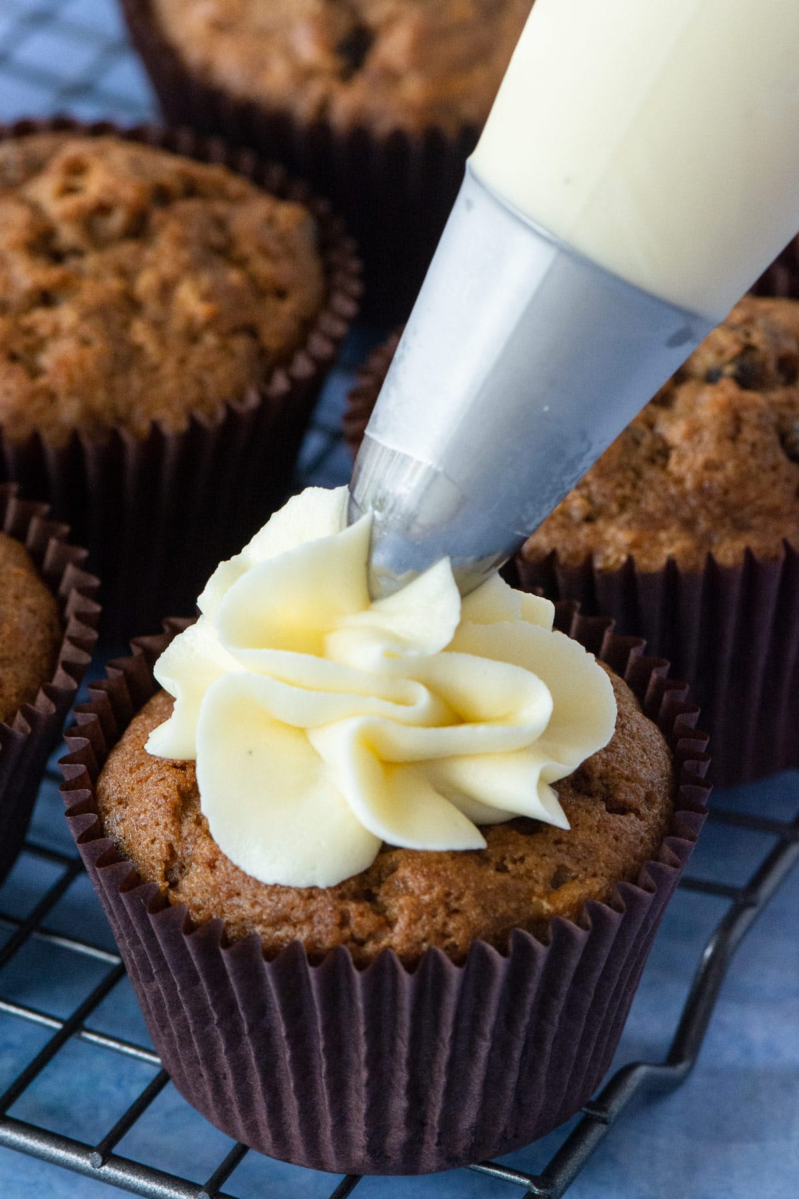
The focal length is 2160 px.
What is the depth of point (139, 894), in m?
0.23
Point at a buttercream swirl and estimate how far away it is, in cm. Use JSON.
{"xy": [367, 704], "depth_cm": 23.2}
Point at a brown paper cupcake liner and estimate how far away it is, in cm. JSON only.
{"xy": [387, 1017], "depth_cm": 23.0}
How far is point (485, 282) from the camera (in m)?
0.22
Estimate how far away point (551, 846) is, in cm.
23.7
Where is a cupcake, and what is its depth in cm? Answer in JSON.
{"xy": [383, 849], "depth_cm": 23.5}
